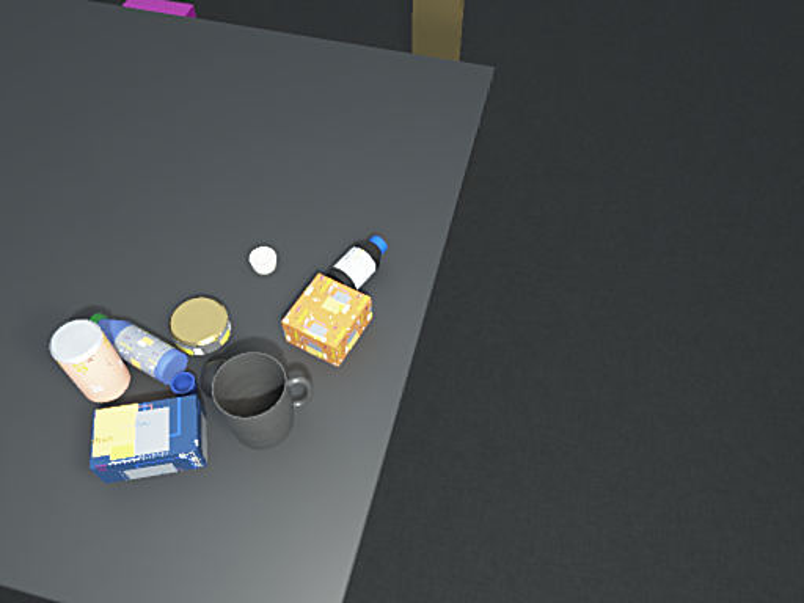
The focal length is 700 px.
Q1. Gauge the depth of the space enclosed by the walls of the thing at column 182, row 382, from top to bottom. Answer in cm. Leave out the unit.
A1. 1.7

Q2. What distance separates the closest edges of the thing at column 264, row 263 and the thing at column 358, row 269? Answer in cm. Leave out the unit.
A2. 8.9

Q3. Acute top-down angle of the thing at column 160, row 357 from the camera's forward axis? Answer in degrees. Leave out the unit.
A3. 60

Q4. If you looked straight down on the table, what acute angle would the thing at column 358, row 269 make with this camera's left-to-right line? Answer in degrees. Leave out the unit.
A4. 53

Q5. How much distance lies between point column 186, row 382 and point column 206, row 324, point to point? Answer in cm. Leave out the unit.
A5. 8.8

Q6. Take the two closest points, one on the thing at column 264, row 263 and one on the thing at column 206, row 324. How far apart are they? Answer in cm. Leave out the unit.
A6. 8.5

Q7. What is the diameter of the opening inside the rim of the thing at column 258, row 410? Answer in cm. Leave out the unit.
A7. 9.0

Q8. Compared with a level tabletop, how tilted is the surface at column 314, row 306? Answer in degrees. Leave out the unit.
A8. 0

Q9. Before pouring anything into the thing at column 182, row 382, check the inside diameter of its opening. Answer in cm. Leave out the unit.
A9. 2.7

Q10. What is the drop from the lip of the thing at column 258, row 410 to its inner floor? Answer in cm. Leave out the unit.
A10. 10.5

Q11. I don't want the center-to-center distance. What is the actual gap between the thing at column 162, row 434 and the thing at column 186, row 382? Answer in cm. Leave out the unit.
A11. 2.4

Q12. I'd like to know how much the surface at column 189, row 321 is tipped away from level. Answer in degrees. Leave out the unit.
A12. 0

